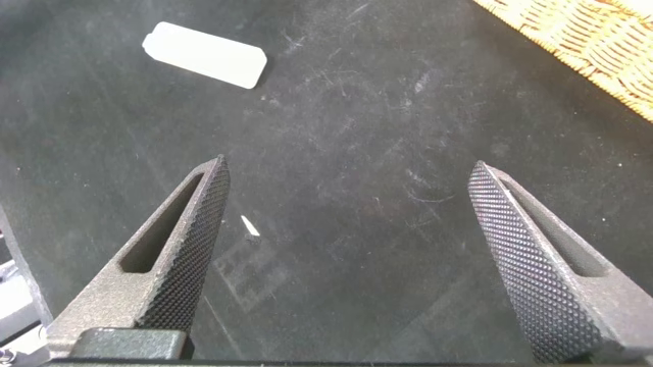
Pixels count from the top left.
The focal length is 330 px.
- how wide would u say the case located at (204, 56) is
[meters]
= 0.043
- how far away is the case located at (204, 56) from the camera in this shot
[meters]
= 0.322
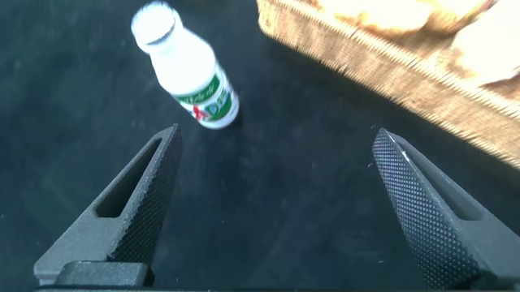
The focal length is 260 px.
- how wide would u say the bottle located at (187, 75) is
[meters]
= 0.053
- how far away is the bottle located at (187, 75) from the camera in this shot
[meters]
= 0.208
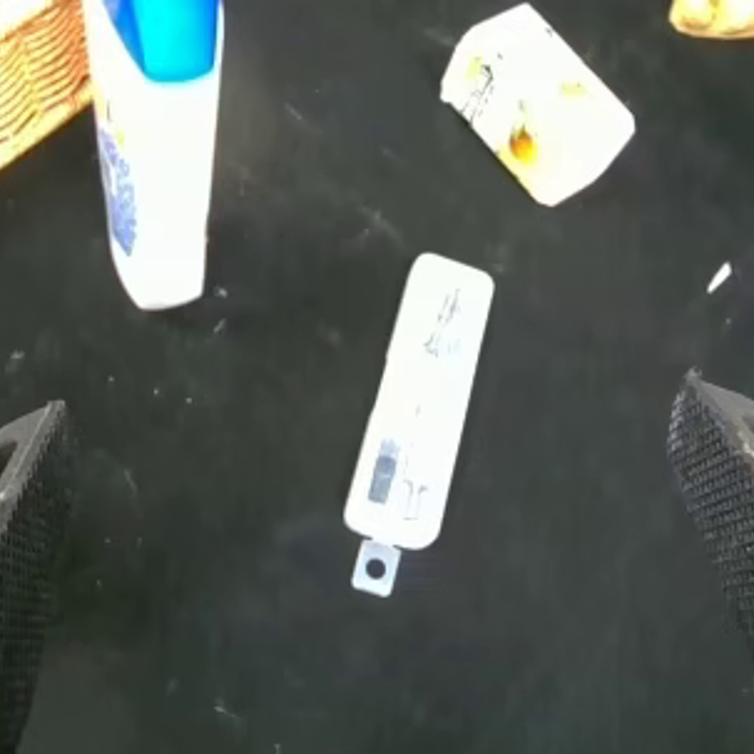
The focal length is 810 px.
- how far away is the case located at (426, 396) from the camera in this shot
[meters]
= 0.328
